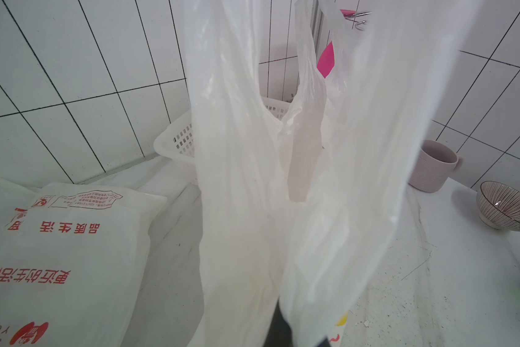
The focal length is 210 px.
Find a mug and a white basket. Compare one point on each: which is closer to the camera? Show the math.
Mug: at (439, 162), depth ≈ 44.7 cm
White basket: at (173, 143), depth ≈ 38.0 cm
Comparison: 38.0 < 44.7
Closer to the camera: white basket
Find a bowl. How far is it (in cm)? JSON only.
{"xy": [509, 204], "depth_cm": 45.4}
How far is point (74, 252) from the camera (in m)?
0.28
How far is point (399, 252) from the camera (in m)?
0.38
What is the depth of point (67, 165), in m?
0.40
